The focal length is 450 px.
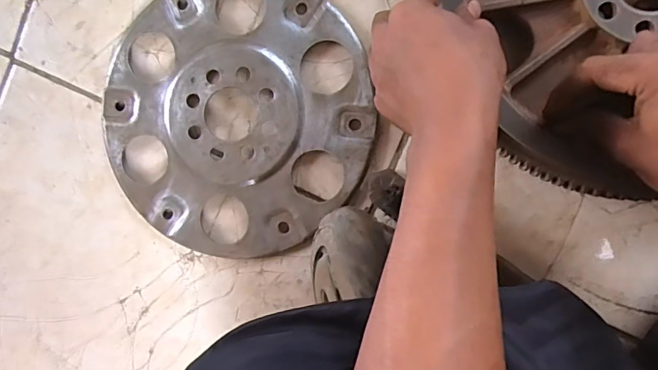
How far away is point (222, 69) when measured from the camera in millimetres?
409

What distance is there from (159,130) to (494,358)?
0.346 metres

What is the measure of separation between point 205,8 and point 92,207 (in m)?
0.227

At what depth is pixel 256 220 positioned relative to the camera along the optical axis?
1.383ft

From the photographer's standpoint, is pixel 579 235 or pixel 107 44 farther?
pixel 107 44

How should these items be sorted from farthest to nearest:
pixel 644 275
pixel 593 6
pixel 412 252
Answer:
pixel 644 275 → pixel 593 6 → pixel 412 252

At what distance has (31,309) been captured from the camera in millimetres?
469

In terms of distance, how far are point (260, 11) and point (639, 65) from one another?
30.2 centimetres

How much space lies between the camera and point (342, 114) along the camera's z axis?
1.321 feet

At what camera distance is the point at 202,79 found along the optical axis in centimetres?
41.3

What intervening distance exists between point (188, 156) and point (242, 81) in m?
0.088

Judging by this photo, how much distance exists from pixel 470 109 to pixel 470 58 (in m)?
0.033

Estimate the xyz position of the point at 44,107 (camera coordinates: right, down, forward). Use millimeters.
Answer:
(-285, -78, 447)

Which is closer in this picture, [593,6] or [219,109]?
[593,6]

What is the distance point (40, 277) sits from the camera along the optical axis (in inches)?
18.35

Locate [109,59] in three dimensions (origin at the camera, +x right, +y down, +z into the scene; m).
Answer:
(-0.214, -0.122, 0.433)

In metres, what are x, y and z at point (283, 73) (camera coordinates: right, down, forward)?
(-0.041, -0.101, 0.403)

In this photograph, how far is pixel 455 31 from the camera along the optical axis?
269mm

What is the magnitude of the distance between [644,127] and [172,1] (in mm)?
390

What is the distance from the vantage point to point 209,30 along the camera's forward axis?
414 millimetres

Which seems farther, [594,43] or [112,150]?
[112,150]

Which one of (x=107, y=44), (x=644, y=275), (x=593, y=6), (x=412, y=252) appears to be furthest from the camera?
(x=107, y=44)

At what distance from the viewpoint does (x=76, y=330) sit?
463 millimetres
